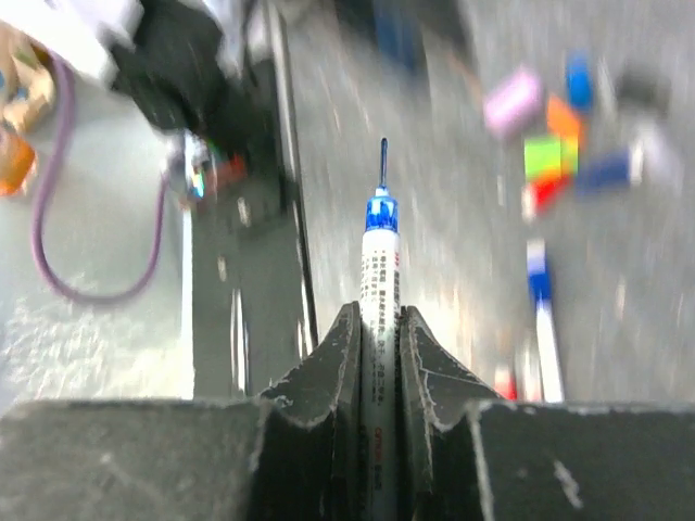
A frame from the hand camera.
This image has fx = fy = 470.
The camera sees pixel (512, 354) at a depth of 28.5 cm.
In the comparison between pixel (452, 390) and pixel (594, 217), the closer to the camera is pixel (452, 390).
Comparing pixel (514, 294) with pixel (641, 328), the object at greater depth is pixel (514, 294).
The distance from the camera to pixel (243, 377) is 37.6 cm.
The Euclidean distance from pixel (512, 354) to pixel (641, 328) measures 7.5 cm.
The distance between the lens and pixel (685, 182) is 26.4 cm.
